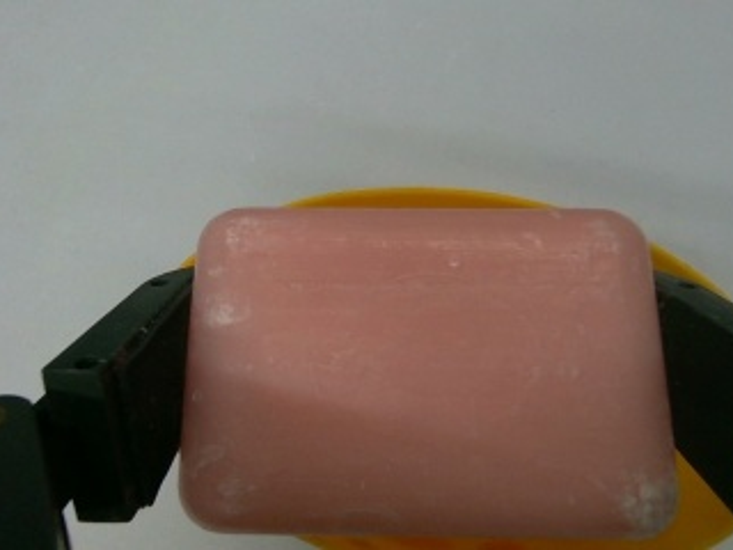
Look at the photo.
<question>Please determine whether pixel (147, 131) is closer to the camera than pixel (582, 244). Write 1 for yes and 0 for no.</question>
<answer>0</answer>
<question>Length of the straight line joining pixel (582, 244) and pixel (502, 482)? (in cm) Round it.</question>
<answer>4</answer>
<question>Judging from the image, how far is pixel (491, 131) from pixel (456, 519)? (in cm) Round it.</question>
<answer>14</answer>
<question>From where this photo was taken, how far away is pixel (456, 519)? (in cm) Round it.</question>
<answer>7</answer>
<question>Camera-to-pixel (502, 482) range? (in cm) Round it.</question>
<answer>7</answer>
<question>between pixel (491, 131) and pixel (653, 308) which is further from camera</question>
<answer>pixel (491, 131)</answer>
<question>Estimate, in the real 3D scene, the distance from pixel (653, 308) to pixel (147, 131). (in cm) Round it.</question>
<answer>19</answer>
